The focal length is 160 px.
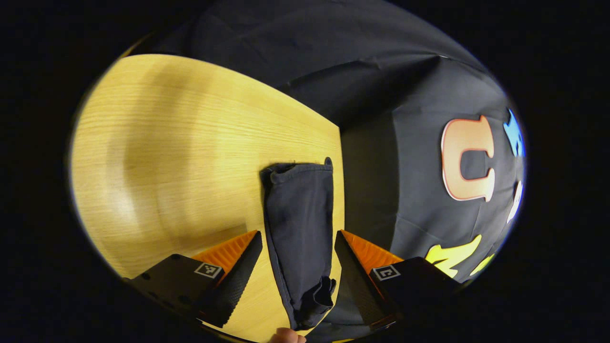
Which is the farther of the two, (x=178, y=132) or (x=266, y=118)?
(x=266, y=118)

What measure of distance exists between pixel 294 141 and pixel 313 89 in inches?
14.53

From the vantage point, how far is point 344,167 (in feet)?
1.609

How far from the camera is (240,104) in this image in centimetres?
14.5

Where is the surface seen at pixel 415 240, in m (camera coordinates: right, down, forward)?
(0.354, 0.240, 0.344)

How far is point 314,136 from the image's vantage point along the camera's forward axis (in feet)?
1.021

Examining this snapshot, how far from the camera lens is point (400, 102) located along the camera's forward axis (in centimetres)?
33.9

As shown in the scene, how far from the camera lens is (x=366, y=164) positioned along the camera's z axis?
43.4 centimetres

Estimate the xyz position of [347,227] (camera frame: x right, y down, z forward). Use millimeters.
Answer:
(150, 213, 490)

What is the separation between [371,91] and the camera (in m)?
0.396

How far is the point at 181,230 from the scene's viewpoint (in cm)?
8.5

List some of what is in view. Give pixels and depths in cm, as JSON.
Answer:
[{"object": "jeans", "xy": [299, 224], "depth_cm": 20.9}, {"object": "black cloth wall", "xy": [405, 95], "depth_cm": 32.5}, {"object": "table", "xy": [181, 157], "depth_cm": 9.2}]

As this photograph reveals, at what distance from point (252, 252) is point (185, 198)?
7.4 cm

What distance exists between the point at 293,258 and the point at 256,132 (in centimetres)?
20.7

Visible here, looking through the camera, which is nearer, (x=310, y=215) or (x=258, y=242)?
(x=258, y=242)

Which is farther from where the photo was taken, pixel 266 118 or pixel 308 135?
pixel 308 135

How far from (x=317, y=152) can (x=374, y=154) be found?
203mm

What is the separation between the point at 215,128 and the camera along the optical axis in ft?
0.395
